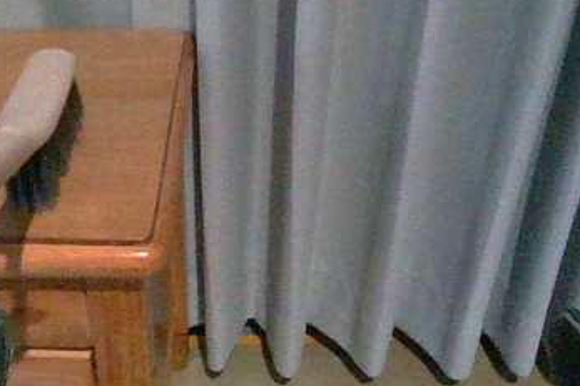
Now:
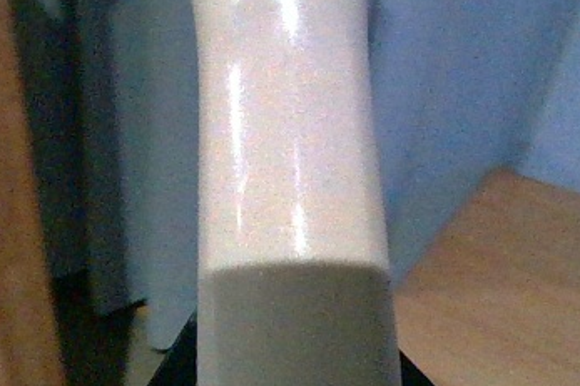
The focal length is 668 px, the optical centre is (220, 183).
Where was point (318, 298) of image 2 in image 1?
moved
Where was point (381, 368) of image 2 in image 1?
on the gripper
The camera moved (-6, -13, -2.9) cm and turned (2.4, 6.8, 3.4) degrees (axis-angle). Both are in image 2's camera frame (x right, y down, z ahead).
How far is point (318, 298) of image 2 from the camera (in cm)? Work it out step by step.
Match in image 1: it moved, so can't triangulate
Depth by eye ≈ 7.0 cm
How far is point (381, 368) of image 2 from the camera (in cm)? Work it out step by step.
Match in image 1: it moves with the camera, so can't triangulate
Depth by eye ≈ 7.0 cm
